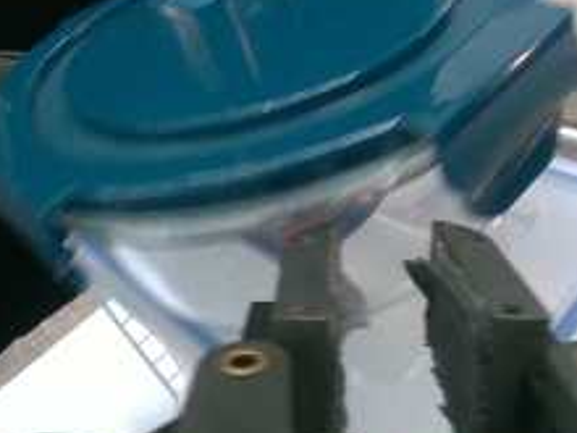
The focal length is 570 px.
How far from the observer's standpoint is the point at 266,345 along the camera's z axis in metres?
0.076

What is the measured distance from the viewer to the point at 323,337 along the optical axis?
79 millimetres

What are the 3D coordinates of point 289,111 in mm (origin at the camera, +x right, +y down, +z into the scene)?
(1, -25, 137)

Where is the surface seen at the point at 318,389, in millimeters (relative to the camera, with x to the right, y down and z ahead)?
(4, 24, 80)

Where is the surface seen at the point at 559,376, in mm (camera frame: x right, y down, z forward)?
(33, 20, 67)

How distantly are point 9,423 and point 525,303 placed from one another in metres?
0.560

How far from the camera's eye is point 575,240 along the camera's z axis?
6.74 inches

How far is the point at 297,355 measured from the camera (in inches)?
3.14

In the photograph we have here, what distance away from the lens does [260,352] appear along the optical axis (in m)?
0.074

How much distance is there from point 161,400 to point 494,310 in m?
0.466

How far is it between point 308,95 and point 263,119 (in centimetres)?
1.2

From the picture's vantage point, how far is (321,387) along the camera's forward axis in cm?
8.0

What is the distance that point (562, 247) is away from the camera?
17.1 cm

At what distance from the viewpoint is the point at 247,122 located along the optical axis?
0.138 m

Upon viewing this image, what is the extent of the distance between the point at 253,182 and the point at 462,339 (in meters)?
0.055

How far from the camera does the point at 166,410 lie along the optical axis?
1.599 ft
